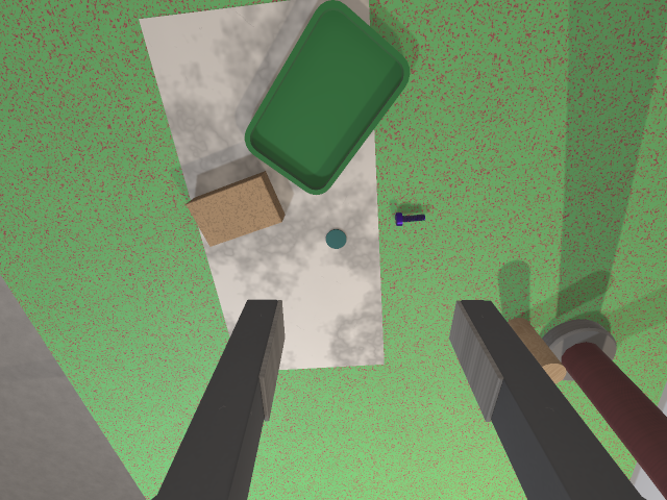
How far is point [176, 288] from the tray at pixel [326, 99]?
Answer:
295 mm
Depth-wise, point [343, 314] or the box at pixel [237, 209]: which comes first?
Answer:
the box at pixel [237, 209]
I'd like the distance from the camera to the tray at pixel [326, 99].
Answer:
334 mm
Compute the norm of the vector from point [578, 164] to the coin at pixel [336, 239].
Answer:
269 mm
